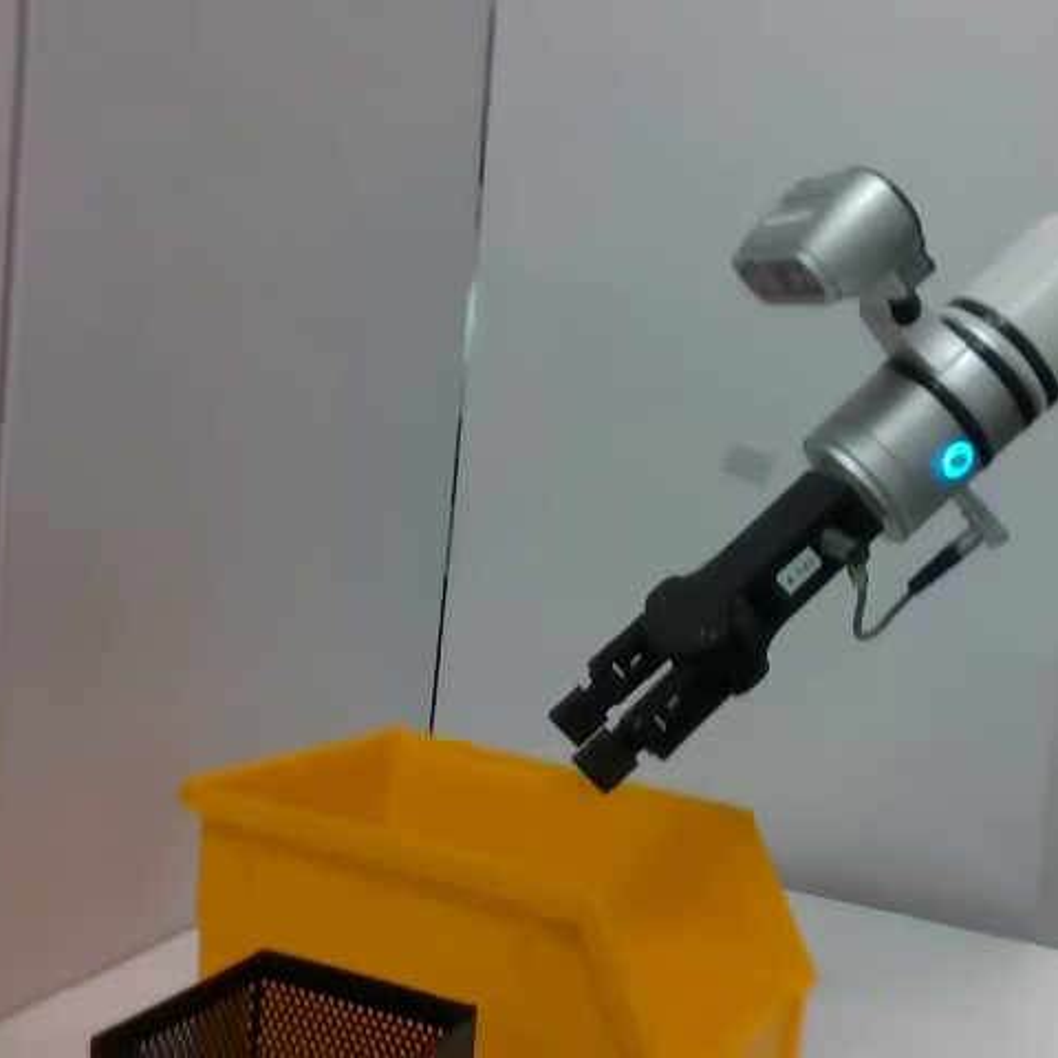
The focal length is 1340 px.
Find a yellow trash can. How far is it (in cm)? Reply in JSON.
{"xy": [605, 926], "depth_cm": 43.4}
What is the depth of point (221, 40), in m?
0.63
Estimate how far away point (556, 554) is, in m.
0.89
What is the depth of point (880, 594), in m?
0.83
